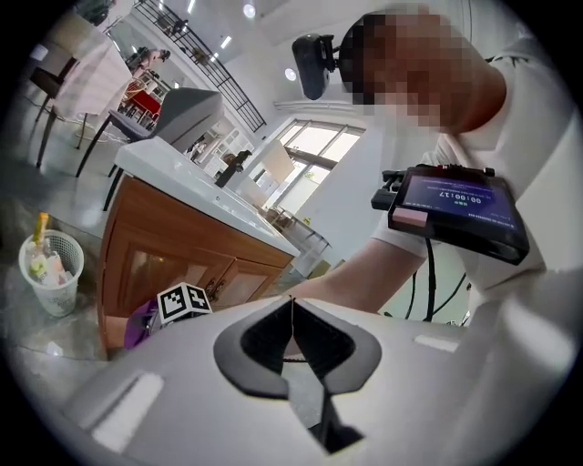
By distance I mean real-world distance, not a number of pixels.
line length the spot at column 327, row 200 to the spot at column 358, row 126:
3.32 m
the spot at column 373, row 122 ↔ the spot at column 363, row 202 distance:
3.00 m
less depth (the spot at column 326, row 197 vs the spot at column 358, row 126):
the spot at column 326, row 197
